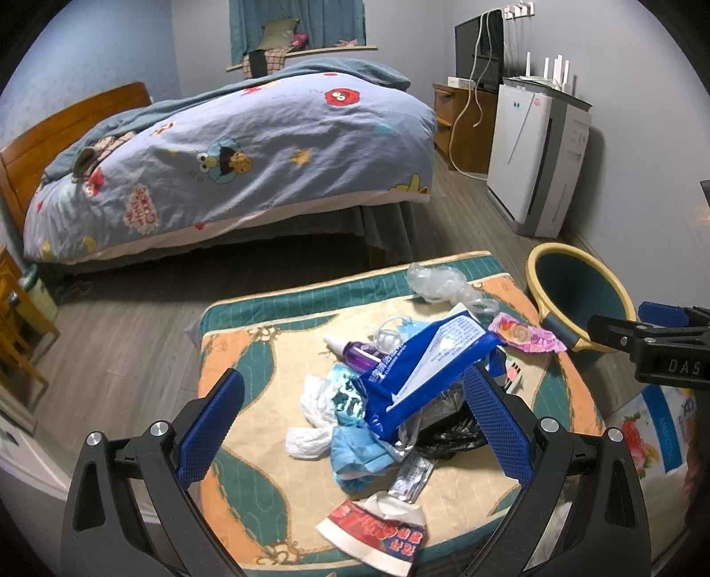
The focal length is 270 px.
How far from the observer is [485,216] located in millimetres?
1019

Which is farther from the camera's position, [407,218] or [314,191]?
[407,218]

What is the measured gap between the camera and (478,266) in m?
0.45

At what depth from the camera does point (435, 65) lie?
192.0cm

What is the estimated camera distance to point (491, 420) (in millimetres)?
82

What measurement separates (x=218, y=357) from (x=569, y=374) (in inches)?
19.68

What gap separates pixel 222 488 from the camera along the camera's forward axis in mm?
219

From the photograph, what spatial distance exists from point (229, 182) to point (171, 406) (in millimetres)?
561

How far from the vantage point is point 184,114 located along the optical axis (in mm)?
590

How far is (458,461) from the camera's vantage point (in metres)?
0.24

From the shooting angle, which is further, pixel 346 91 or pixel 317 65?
pixel 317 65

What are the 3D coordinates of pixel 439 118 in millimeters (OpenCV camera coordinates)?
(526, -1098, 1400)

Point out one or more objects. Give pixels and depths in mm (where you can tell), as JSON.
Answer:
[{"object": "wooden cabinet", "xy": [462, 124], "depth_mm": 1165}, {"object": "red-white wrapper", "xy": [377, 531]}, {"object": "pink candy wrapper", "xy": [526, 338], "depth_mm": 324}, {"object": "blue wrapper", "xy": [426, 369], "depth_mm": 229}, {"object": "blue cartoon duvet", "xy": [231, 164], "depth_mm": 543}, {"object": "purple bottle", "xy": [355, 351], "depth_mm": 323}]

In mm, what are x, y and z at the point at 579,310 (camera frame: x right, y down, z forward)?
(517, 39, 474)

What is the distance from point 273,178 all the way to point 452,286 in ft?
1.43

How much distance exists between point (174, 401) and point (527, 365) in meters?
0.73

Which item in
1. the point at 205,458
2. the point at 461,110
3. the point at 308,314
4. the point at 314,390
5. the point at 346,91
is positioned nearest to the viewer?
the point at 205,458

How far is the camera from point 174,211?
1.968 feet
